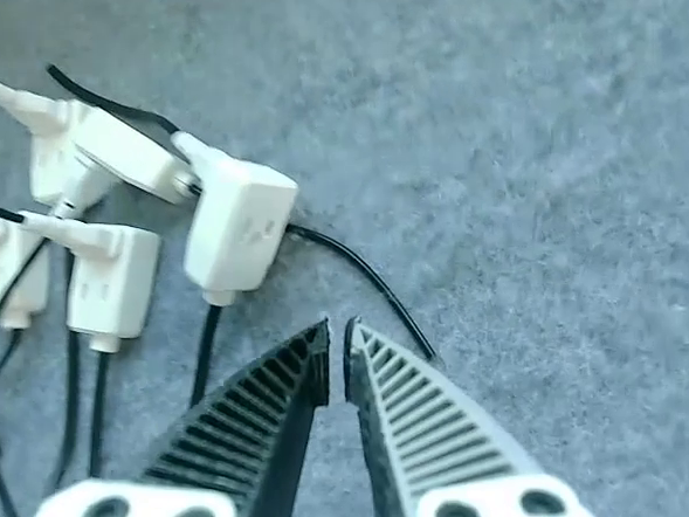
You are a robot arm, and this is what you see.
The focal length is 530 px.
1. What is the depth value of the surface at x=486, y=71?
The surface at x=486, y=71 sits about 201 millimetres away.
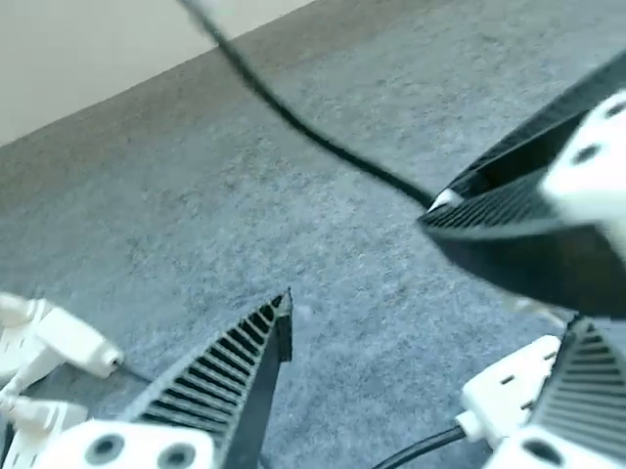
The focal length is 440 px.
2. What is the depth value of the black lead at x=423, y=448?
The black lead at x=423, y=448 sits about 197 millimetres away.
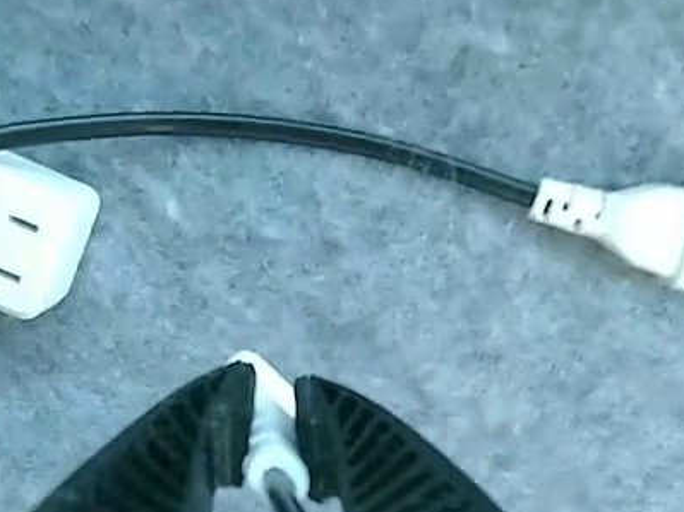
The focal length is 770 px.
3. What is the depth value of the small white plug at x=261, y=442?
The small white plug at x=261, y=442 sits about 117 millimetres away.
